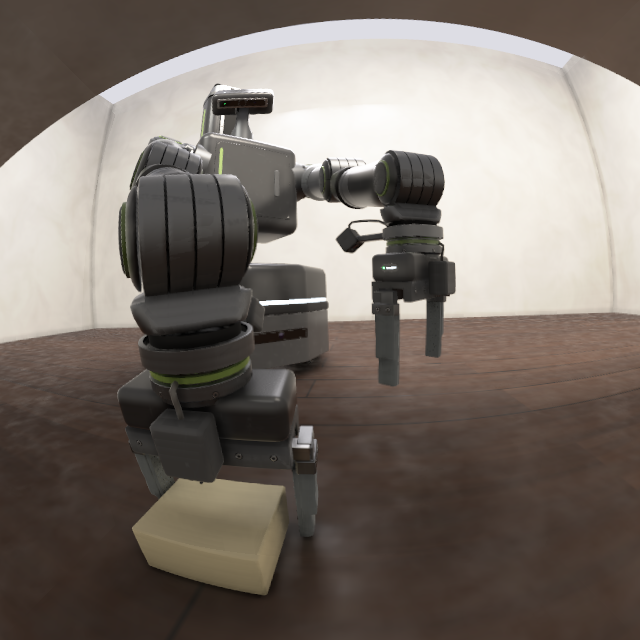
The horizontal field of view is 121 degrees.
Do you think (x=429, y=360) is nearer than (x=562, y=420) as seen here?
No

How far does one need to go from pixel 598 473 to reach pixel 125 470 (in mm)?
508

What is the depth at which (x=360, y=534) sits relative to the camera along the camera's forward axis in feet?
0.628

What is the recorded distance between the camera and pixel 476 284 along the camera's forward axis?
2.012m

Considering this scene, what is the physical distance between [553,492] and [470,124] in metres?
2.645

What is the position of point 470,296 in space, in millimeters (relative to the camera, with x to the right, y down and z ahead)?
(1101, -172, 2025)

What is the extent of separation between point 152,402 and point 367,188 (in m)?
0.335

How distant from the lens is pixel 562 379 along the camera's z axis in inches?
18.87

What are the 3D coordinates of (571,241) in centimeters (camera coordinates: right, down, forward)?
(210.1, -65.6, 185.6)

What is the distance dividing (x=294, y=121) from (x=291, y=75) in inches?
21.31

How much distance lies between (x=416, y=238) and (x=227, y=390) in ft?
0.781

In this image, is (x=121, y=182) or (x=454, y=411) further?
(x=121, y=182)

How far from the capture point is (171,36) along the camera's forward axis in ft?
1.120

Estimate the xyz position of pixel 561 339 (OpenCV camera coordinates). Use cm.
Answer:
(92.1, 7.4, 89.7)

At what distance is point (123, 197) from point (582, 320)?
152.44 inches

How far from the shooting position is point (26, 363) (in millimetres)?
774

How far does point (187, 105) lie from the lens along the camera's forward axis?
2178mm

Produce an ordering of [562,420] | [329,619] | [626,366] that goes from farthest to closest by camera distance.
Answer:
1. [626,366]
2. [562,420]
3. [329,619]

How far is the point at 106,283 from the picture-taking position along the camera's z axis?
2.422m

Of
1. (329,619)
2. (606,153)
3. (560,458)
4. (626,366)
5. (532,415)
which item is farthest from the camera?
(606,153)

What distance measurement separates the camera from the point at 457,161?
194.5 centimetres

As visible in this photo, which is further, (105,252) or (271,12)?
(105,252)

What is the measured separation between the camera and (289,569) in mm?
157
